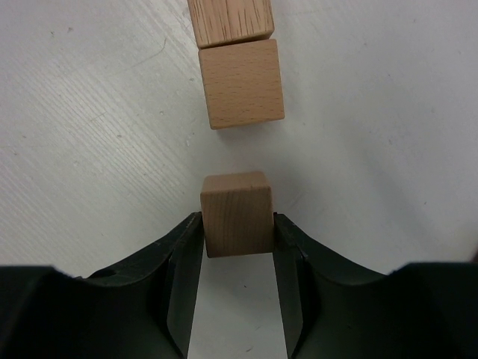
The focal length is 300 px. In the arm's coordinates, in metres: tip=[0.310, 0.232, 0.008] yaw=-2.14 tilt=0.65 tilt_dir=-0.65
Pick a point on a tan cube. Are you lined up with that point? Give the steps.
Tan cube: pixel (236, 201)
Where the gripper would land, going straight down: (236, 219)
Error right in the image ≈ -0.001 m
Error up in the image ≈ 0.015 m
Image right, in the arm's axes = (cos(yaw), sin(yaw)) = (cos(-2.14), sin(-2.14)) = (-0.539, -0.842)
Image up, in the arm's axes = (-sin(yaw), cos(yaw)) = (0.842, -0.539)
Move = error right * image right + error up * image up = -0.001 * (-0.539, -0.842) + 0.015 * (0.842, -0.539) = (0.013, -0.007) m
New position = tip + move = (0.310, 0.232) + (0.013, -0.007) = (0.323, 0.225) m
Distance to move = sqrt(0.013^2 + (-0.007)^2) = 0.015 m
Lined up (within 0.02 m)? 0.015 < 0.02, so yes
